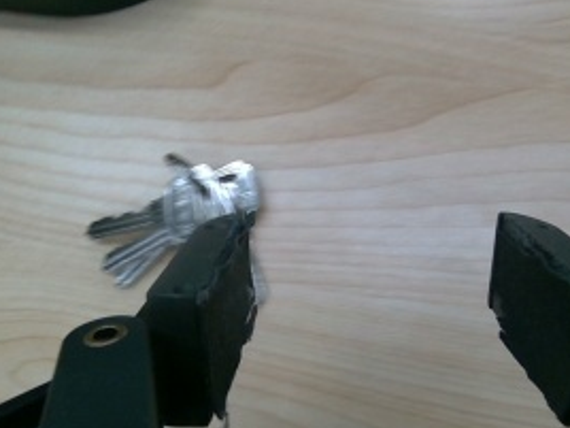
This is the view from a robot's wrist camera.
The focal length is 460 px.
### which is deeper the point at column 347, row 271 or the point at column 239, row 28
point at column 239, row 28

### which is deeper the point at column 294, row 60 or the point at column 424, row 390
point at column 294, row 60

### which is deeper the point at column 303, row 64 or the point at column 366, row 424
point at column 303, row 64

### How far off is the keys located at column 177, row 216 from whoever took this picture? Report lengths in millimeters. Number only.
174

### Find the distance between the point at column 107, row 301 and the camera. Report lengths in millimeters. Number only.
172

### how far apart the keys located at column 177, row 216 and the point at column 347, row 271
Report lengths in millimeters. Number only.
66

